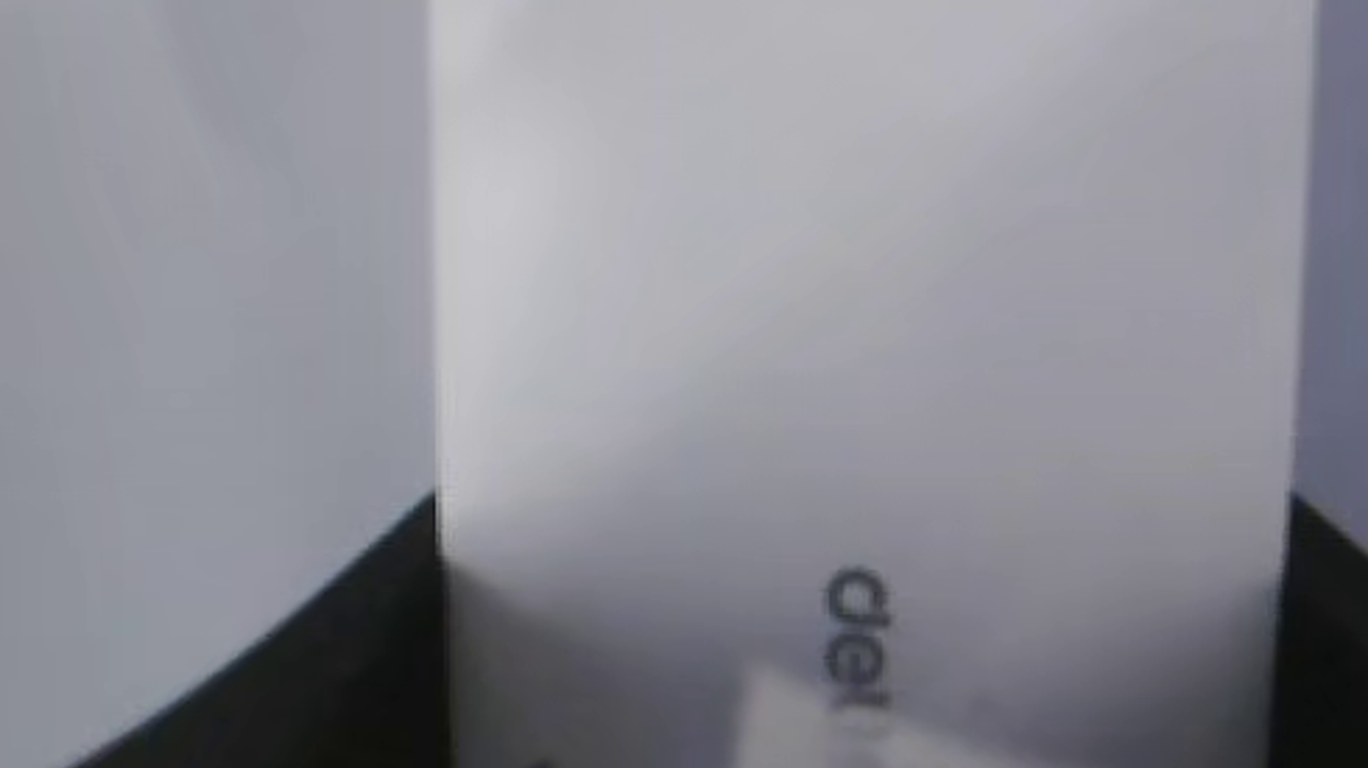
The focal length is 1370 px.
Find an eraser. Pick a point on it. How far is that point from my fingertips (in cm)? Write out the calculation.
Where the fingertips would meet: pixel (853, 560), depth ≈ 12.1 cm
Eraser: pixel (861, 213), depth ≈ 9.2 cm
Ahead = object depth - fingertip depth = 9.2 - 12.1 = -2.9 cm
Right of the fingertips ≈ 0.1 cm
Down from the fingertips ≈ -2.9 cm
Total distance = √(ahead² + right² + down²) = √((-2.9)² + 0.1² + (-2.9)²) = 4.1 cm
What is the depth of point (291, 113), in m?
0.130
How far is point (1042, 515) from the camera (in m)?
0.093
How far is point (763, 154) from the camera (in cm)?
9.1
